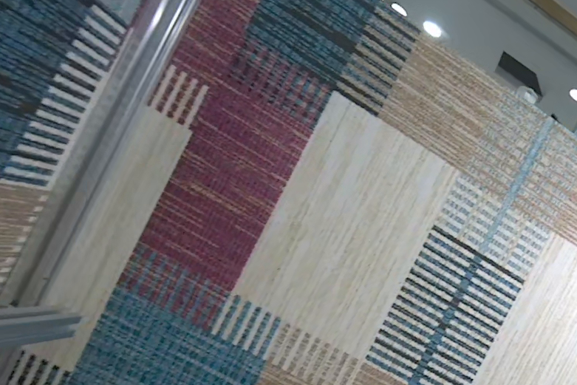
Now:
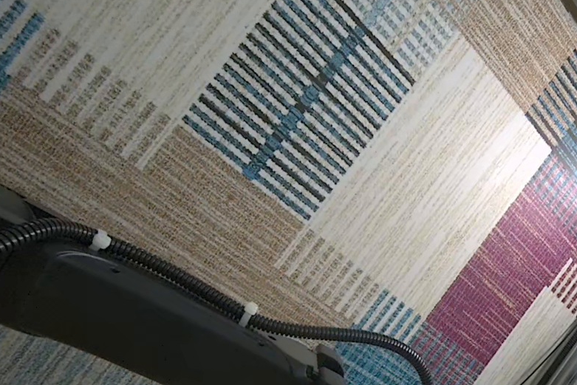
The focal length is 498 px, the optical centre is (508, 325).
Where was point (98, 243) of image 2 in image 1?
moved
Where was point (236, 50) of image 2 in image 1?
[394, 301]
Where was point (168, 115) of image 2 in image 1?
[356, 358]
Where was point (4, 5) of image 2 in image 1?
[259, 318]
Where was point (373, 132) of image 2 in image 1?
[498, 328]
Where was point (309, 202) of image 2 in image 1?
out of view
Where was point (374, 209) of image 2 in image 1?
out of view
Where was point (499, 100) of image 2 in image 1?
out of view
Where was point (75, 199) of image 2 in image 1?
out of view
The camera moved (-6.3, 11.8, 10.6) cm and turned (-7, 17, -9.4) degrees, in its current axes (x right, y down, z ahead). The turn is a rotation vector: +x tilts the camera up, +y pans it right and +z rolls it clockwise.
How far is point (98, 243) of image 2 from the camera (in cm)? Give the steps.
In image 1: it moved, so can't triangulate
Depth ≈ 31.6 cm
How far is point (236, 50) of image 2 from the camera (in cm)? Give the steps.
In image 1: (394, 301)
Lens distortion: small, but non-square pixels can throw off triangulation
Depth ≈ 54.2 cm
